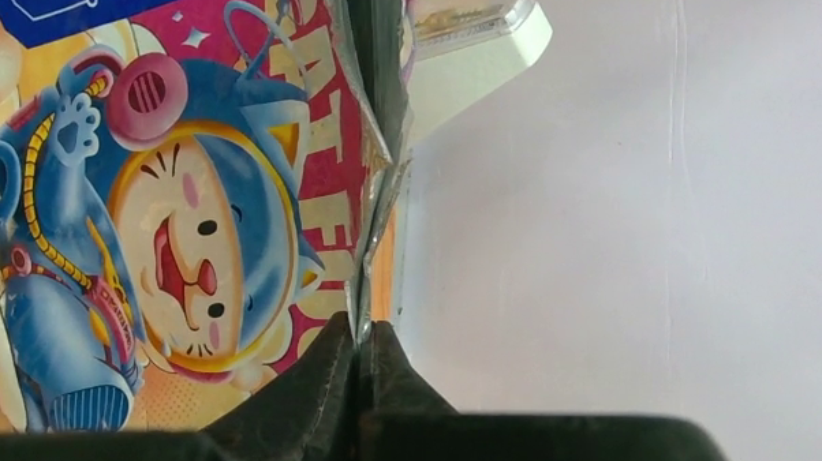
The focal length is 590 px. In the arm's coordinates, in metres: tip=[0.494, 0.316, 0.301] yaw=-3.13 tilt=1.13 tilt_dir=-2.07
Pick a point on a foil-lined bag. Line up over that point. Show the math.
Foil-lined bag: at (167, 154)
Going straight down, the gripper lands at: (271, 323)
Gap right in the image ≈ -0.016 m
Gap up in the image ≈ 0.055 m
Image right, in the arm's axes = (cos(yaw), sin(yaw)) = (cos(-3.13), sin(-3.13)) = (-1.000, -0.012)
Image up, in the arm's axes = (-sin(yaw), cos(yaw)) = (0.012, -1.000)
Move = gap right × image right + gap up × image up = -0.016 × (-1.000, -0.012) + 0.055 × (0.012, -1.000) = (0.017, -0.055) m
Target = tip + move = (0.494, 0.316) + (0.017, -0.055) = (0.511, 0.261) m
Distance to move = √(0.017² + (-0.055)²) = 0.058 m
Lined up before moving (within 0.02 m)? 0.058 ≥ 0.02, so no
